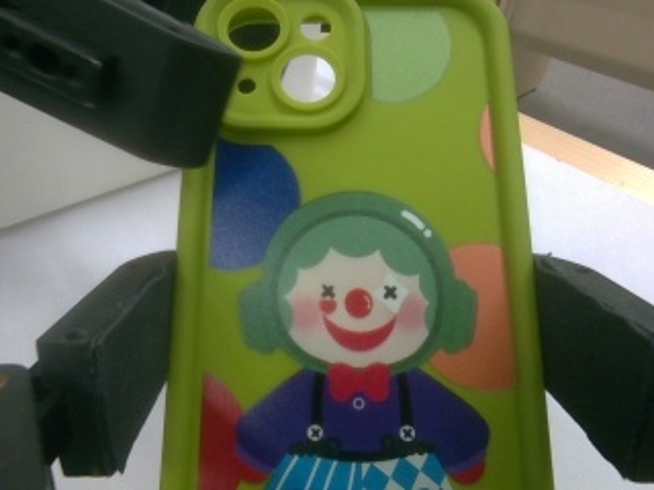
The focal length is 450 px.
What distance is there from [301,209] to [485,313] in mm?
38

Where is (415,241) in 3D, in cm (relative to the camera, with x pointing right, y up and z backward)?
(1.6, 0.1, -8.1)

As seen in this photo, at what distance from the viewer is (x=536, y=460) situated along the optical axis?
74 millimetres

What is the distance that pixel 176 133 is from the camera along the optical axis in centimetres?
7.8

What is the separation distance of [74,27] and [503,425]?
0.097 metres

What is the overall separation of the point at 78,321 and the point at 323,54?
0.068 meters

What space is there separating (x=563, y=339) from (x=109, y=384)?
0.236 feet

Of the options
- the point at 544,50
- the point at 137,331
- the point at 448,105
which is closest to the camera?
the point at 137,331

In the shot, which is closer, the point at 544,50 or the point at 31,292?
the point at 31,292

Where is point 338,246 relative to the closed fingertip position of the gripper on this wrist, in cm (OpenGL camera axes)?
(-0.2, 0.6, 3.2)

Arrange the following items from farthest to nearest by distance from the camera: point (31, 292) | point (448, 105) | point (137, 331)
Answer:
point (31, 292) > point (448, 105) > point (137, 331)

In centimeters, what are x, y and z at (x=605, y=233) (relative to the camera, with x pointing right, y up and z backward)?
(19.1, 0.8, -31.1)

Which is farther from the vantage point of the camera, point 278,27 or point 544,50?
point 544,50

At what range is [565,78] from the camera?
7.376ft

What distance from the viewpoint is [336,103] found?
0.288 ft

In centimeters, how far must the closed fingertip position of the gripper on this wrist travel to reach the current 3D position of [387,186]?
3.5

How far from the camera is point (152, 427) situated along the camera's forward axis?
189mm

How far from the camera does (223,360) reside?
79 mm

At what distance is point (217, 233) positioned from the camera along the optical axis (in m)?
0.083

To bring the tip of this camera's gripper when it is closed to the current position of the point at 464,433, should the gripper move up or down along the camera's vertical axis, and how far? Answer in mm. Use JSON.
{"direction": "down", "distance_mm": 26}

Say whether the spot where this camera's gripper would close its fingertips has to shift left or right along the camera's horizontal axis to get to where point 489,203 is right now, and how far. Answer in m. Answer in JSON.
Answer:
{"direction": "right", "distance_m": 0.026}

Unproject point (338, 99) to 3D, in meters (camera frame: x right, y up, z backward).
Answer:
(0.002, 0.029, -0.088)

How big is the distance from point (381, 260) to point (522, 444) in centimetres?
3.8

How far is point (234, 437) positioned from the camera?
0.253 ft

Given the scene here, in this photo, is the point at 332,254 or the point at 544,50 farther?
the point at 544,50

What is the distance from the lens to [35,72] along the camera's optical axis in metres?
0.072

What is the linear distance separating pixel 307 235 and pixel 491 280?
0.111ft
